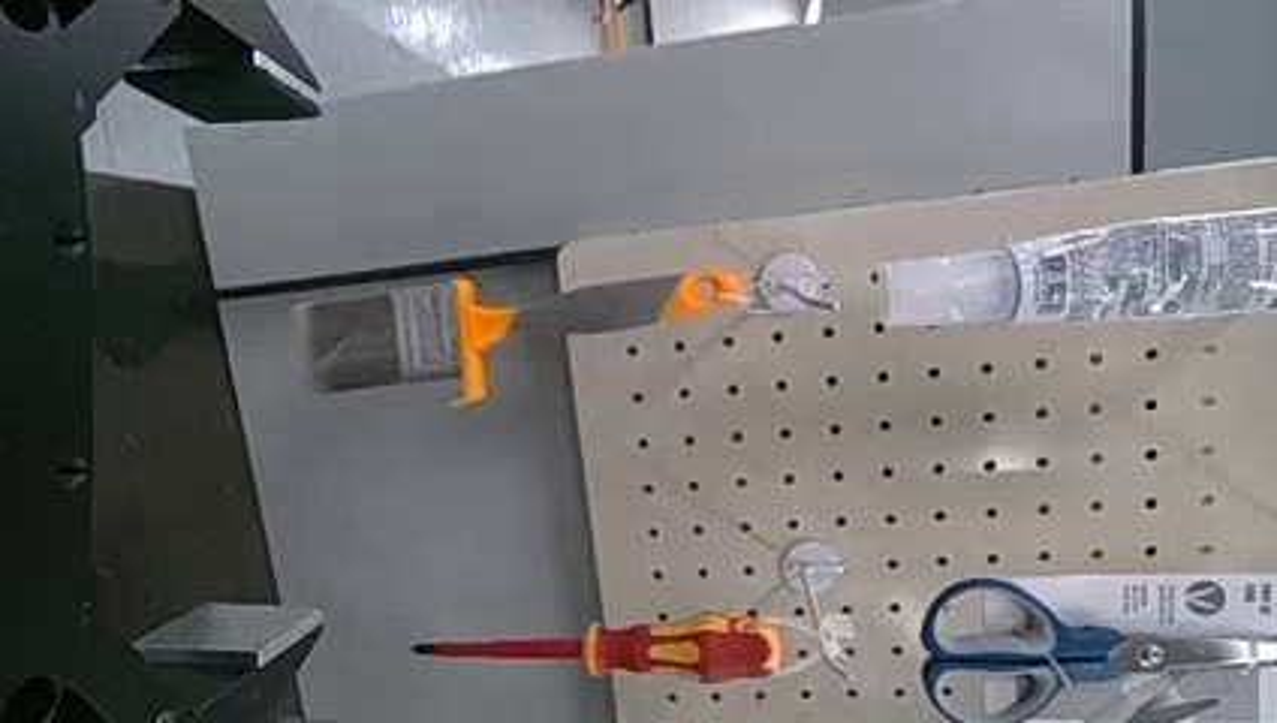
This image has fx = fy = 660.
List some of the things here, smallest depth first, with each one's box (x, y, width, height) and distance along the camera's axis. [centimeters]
1. clear plastic tube: [882, 208, 395, 117], 25.7 cm
2. blue handled scissors: [922, 578, 355, 145], 29.8 cm
3. red and yellow screwdriver: [413, 612, 370, 72], 32.5 cm
4. orange and gray brush: [298, 268, 449, 139], 33.4 cm
5. white plastic hook: [741, 253, 99, 60], 37.3 cm
6. beige pegboard: [560, 163, 717, 560], 38.3 cm
7. white plastic hook: [780, 539, 75, 142], 40.1 cm

